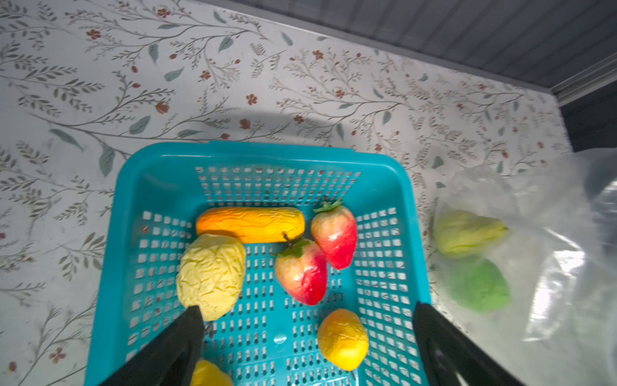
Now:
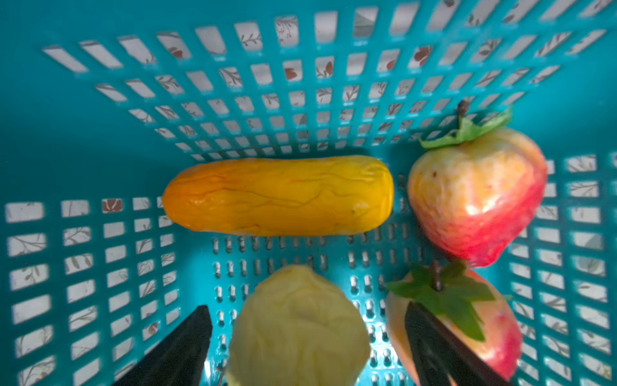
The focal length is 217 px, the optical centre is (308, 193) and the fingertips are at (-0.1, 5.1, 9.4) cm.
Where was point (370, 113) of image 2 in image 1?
[294, 192]
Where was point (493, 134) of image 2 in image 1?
[337, 208]
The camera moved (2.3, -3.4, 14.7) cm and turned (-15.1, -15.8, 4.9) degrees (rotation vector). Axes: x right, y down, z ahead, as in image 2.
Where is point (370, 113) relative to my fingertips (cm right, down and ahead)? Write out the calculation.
Match in image 1: (294, 192)
Lens distortion: small, but non-square pixels can throw off triangulation
Depth: about 10.1 cm
Right of the camera: about 2.9 cm
Down from the camera: about -3.5 cm
Offset = (right, down, depth) - fingertips = (2.9, -3.5, 10.1) - (-0.1, 5.1, 9.4) = (3.0, -8.6, 0.7) cm
Is that point where the fingertips would close? no
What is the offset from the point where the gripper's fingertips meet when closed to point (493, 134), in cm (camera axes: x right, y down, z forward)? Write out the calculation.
Match in image 1: (337, 208)
Lens distortion: small
Without the rotation = (337, 208) rotated by (15.1, 15.8, -4.9) degrees = (402, 143)
Disparity in x = 402 - 493 = -91 px
Pixels from centre = 402 - 308 = 94 px
Depth = (focal length * move right - pixels from centre * move ahead) / disparity = (217 * 2.3 - 94 * 14.7) / (-91) = (499.1 - 1381.8) / (-91) = -882.7 / (-91) = 9.7 cm
Right of the camera: about 8.3 cm
Down from the camera: about -2.4 cm
Offset = (right, down, depth) - fingertips = (8.3, -2.4, 9.7) - (-0.1, 5.1, 9.4) = (8.4, -7.5, 0.3) cm
Is that point where the fingertips would close? no
